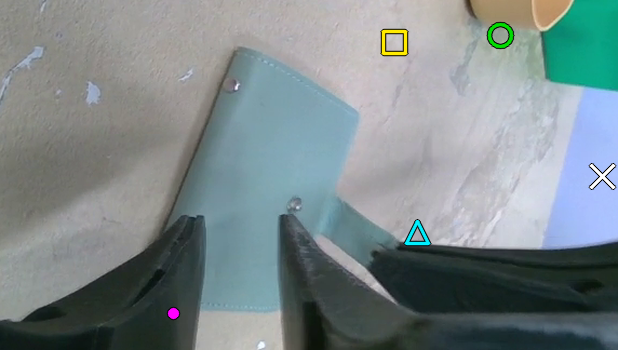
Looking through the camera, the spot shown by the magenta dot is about 0.090 m away.
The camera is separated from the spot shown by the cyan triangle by 0.357 m.
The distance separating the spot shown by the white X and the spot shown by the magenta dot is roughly 0.657 m.
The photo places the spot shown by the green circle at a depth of 0.375 m.
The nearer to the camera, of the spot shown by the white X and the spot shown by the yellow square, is the spot shown by the yellow square.
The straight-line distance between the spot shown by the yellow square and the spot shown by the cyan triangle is 0.151 m.
